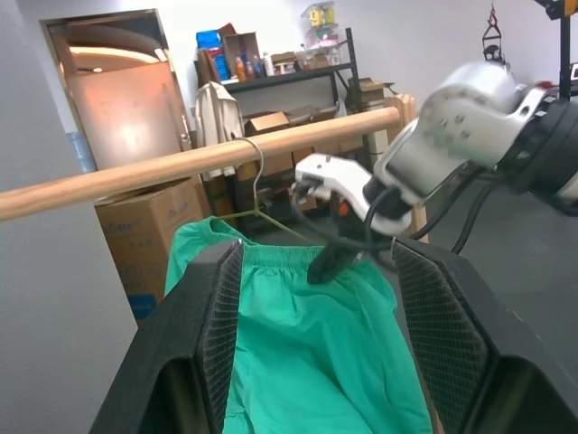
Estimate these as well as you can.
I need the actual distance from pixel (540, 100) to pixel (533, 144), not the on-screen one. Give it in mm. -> 29mm
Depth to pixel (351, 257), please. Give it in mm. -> 325mm
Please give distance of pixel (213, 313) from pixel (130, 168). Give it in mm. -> 290mm
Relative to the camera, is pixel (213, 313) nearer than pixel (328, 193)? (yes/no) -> Yes
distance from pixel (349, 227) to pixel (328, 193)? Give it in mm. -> 36mm
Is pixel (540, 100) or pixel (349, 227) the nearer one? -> Pixel (540, 100)
